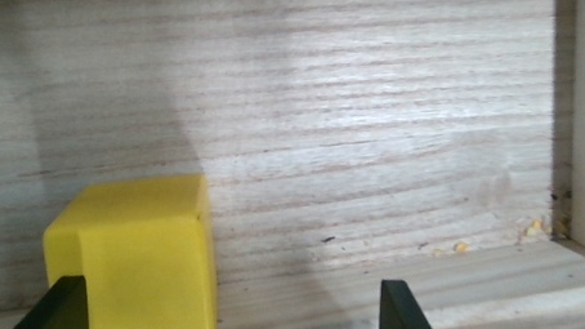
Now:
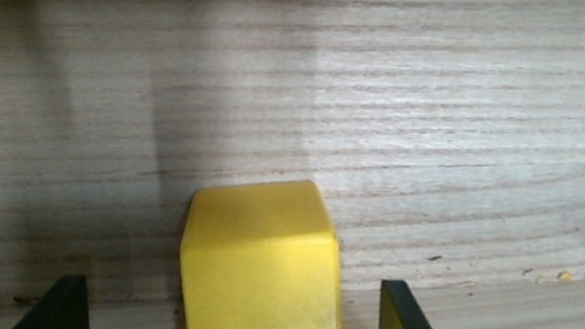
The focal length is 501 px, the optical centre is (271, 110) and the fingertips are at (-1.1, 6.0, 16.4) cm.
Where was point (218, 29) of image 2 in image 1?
[84, 25]
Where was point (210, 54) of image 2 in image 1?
[79, 51]
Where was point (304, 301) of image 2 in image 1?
[172, 283]
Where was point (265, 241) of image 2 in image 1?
[128, 224]
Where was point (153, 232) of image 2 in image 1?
[39, 234]
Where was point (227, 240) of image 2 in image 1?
[90, 227]
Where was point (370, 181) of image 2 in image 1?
[253, 166]
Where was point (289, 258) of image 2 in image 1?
[152, 240]
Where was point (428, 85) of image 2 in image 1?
[298, 67]
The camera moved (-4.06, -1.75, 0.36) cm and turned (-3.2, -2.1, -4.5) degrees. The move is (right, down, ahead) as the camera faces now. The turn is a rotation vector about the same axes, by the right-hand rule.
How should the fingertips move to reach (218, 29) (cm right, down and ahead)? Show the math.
Match in image 1: (84, 25)
Lens distortion: small
With the camera's turn undone = (84, 25) rotated by (3.2, 2.1, 4.5) degrees = (111, -17)
Disparity in x = 111 - 218 = -107 px
Pixels from centre = 111 - 271 = -160 px
Depth = (focal length * move right - pixels from centre * move ahead) / disparity = (501 * (-4.06) - (-160) * 0.36) / (-107) = (-2034.06 - (-57.6)) / (-107) = -1976.46 / (-107) = 18.5 cm
Right of the camera = (x - centre x) * depth / focal length = (218 - 271) * 18.5 / 501 = -2.0 cm
Down from the camera = (y - centre y) * depth / focal length = (29 - 110) * 18.5 / 501 = -3.0 cm
From the fingertips = (right, down, depth) - fingertips = (-2.0, -3.0, 18.5) - (-1.1, 6.0, 16.4) = (-0.9, -9.0, 2.1) cm
Would closing now pinch that exact spot? no
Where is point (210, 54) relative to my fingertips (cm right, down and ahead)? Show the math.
Match in image 1: (79, 51)
Lens distortion: small
With the camera's turn undone = (79, 51) rotated by (3.2, 2.1, 4.5) degrees = (104, 9)
Disparity in x = 104 - 210 = -106 px
Pixels from centre = 104 - 271 = -167 px
Depth = (focal length * move right - pixels from centre * move ahead) / disparity = (501 * (-4.06) - (-167) * 0.36) / (-106) = (-2034.06 - (-60.12)) / (-106) = -1973.94 / (-106) = 18.6 cm
Right of the camera = (x - centre x) * depth / focal length = (210 - 271) * 18.6 / 501 = -2.3 cm
Down from the camera = (y - centre y) * depth / focal length = (54 - 110) * 18.6 / 501 = -2.1 cm
From the fingertips = (right, down, depth) - fingertips = (-2.3, -2.1, 18.6) - (-1.1, 6.0, 16.4) = (-1.2, -8.1, 2.2) cm
Would closing now pinch that exact spot? no
